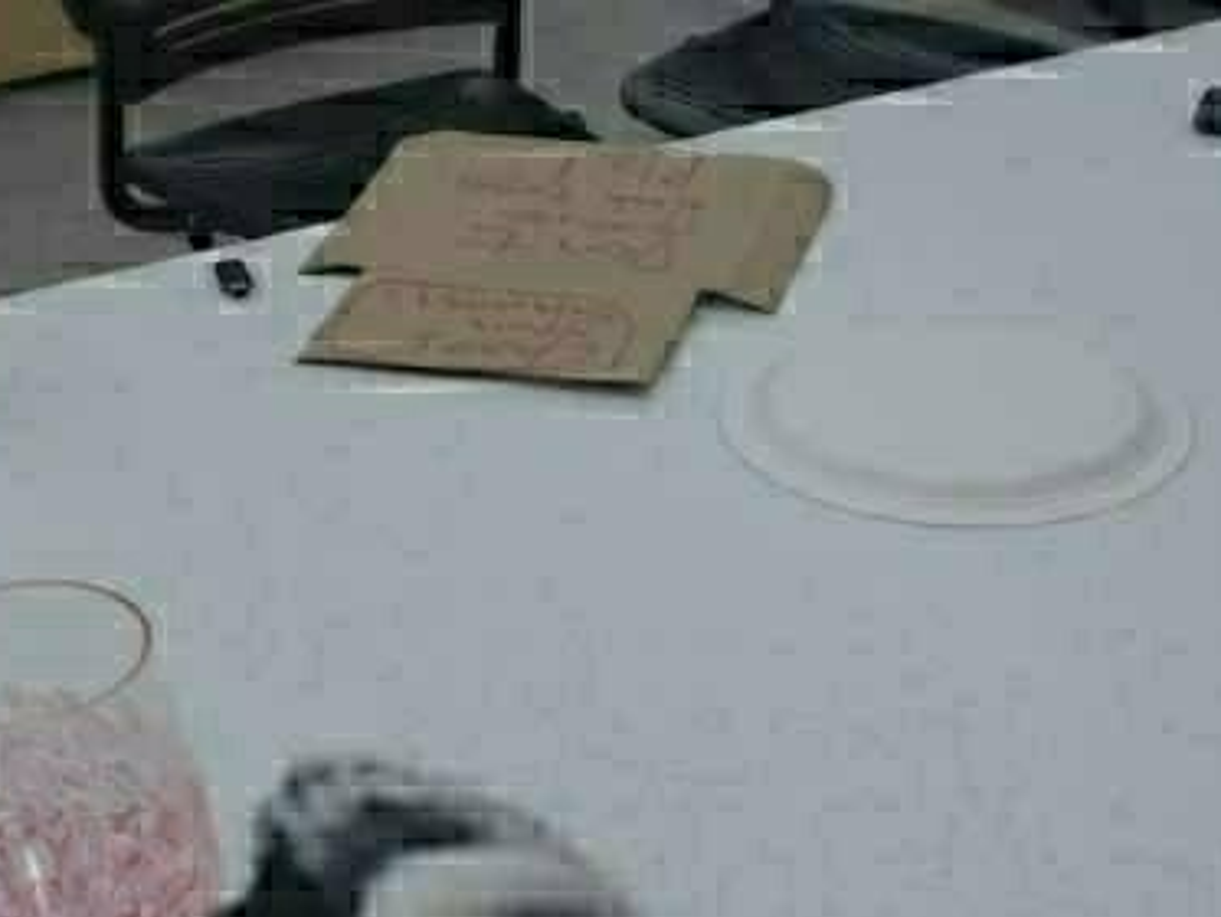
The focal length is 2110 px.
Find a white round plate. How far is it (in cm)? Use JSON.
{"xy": [924, 424], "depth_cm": 95.5}
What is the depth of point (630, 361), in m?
1.006
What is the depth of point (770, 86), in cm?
213.0
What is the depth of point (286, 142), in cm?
209.7
